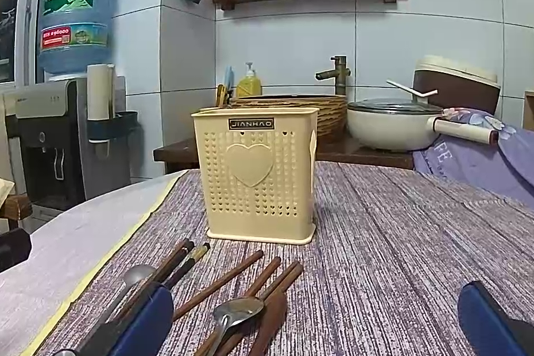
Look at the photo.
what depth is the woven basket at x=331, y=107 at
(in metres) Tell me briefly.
The depth is 1.032 m.
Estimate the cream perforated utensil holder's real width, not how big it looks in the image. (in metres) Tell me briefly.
roughly 0.135 m
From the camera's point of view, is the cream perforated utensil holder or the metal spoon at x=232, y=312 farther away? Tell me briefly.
The cream perforated utensil holder, it's more distant.
